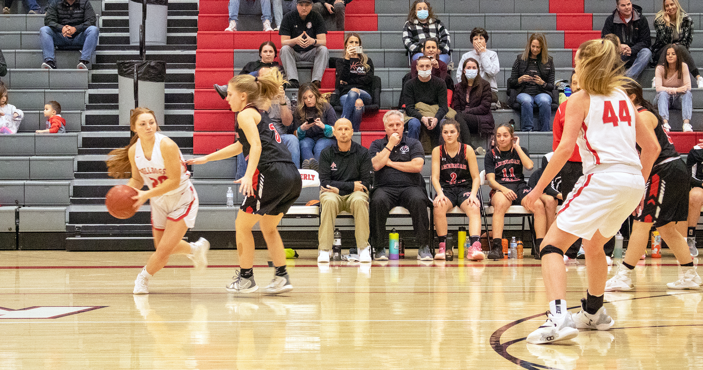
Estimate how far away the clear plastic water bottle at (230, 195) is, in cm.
1392.2
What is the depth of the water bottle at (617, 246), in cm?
1243.0
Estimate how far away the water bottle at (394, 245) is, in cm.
1257.8
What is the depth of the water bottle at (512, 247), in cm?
1264.8
